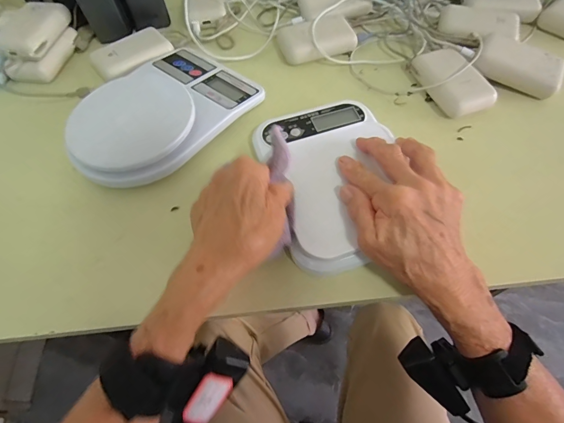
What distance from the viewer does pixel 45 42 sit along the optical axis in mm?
459

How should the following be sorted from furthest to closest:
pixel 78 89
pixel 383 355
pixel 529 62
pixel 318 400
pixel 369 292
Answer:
pixel 318 400 > pixel 383 355 > pixel 78 89 > pixel 529 62 > pixel 369 292

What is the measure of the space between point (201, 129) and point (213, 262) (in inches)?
8.45

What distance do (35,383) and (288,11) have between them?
1.19 metres

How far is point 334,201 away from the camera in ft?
1.04

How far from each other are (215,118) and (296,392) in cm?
81.7

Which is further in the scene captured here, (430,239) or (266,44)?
(266,44)

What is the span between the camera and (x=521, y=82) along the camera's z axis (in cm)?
40.7

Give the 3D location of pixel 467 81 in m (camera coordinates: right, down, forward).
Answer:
(0.226, -0.158, 0.405)

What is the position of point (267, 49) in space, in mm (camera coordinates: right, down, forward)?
(-21, -234, 490)

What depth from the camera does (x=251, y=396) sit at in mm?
506

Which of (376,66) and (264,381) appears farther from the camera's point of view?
(264,381)

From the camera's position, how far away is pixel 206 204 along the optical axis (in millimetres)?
256

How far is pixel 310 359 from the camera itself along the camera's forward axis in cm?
97.1

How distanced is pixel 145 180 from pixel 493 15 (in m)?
0.51

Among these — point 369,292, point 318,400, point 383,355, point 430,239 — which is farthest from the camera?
point 318,400

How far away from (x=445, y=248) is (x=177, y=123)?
0.30 meters

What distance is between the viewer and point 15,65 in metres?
0.46

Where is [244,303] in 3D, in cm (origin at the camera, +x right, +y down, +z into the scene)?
(-3.2, 8.1, 29.3)

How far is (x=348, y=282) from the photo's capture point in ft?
1.02

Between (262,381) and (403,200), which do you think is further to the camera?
(262,381)

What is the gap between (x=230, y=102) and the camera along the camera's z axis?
16.31 inches

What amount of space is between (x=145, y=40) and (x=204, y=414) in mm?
473
